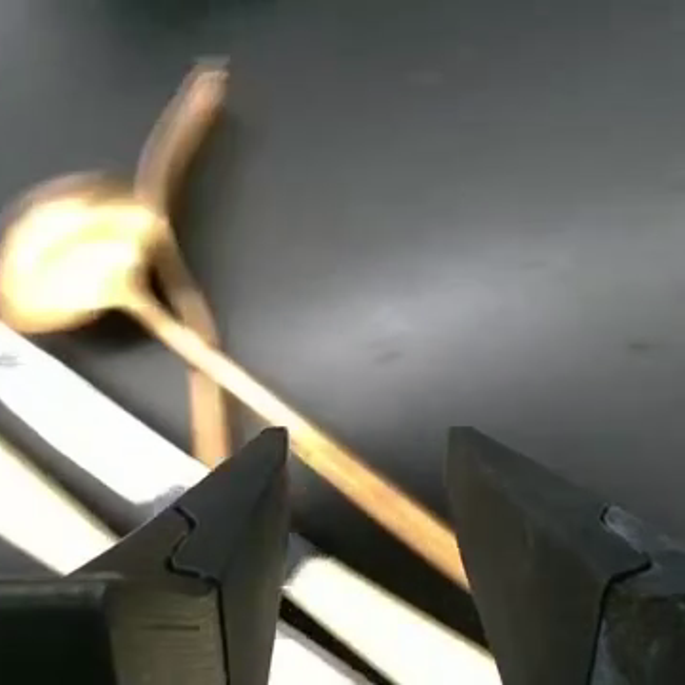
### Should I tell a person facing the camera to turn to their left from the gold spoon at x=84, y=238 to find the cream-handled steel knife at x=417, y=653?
yes

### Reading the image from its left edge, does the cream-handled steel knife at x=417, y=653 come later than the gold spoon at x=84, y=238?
yes

